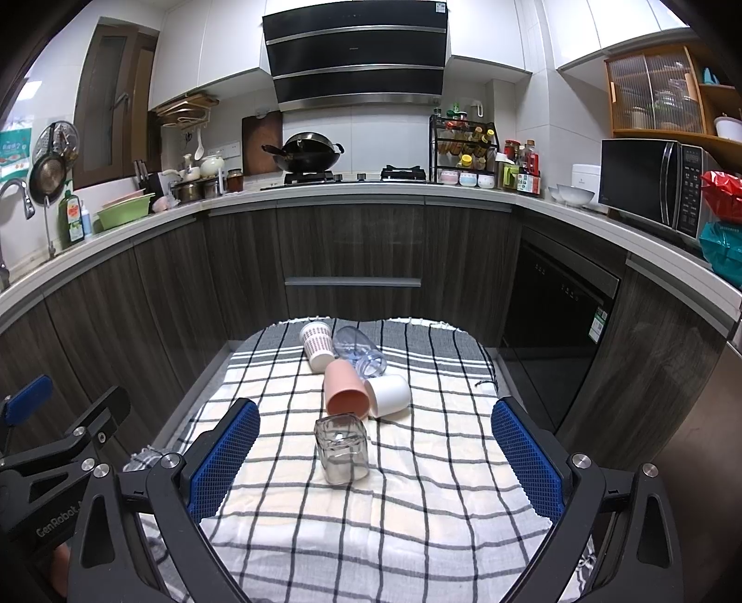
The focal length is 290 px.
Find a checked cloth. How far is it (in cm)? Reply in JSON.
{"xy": [418, 487], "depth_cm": 35.0}
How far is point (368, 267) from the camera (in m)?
1.183
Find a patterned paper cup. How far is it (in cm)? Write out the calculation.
Location: (316, 346)
Edge pixels: (305, 352), (332, 342)
Size in pixels = √((332 − 305)² + (352 − 342)²) = 29 px
True size ≈ 6.1 cm
Depth = focal length × true size ÷ size in pixels = 290 × 6.1 ÷ 29 = 61.0 cm
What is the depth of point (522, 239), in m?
1.012
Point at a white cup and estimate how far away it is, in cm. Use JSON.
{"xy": [390, 394], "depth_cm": 45.7}
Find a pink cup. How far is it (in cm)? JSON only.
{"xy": [343, 390], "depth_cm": 43.8}
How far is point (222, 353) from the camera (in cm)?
135.6
